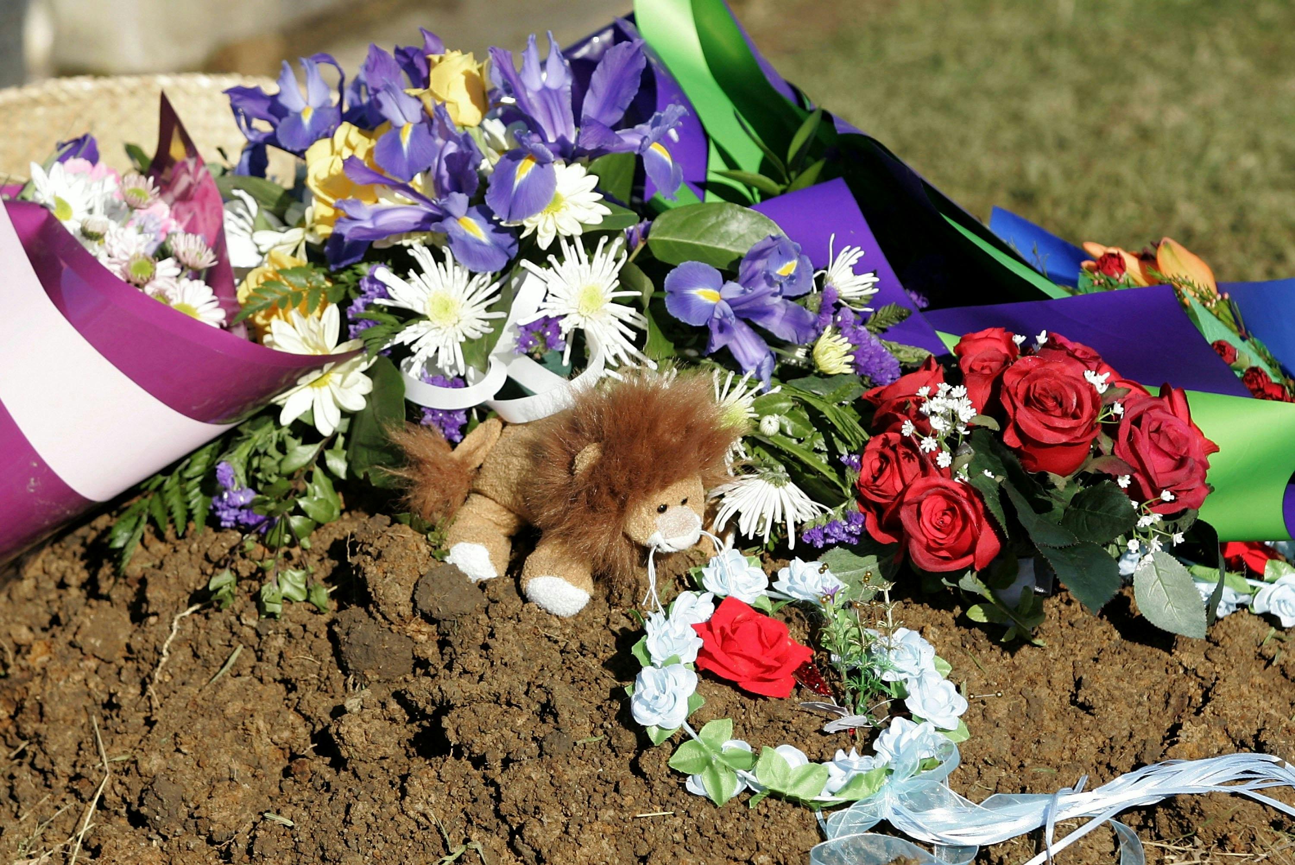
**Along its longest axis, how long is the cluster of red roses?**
~0.19 m

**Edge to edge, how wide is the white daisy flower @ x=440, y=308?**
~0.08 m

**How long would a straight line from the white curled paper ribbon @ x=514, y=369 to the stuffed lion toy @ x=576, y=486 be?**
~0.10 m

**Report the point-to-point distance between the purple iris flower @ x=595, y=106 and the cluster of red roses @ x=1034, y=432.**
~0.32 m

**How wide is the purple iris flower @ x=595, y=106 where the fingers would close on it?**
~0.12 m

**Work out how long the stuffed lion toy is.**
~0.18 m

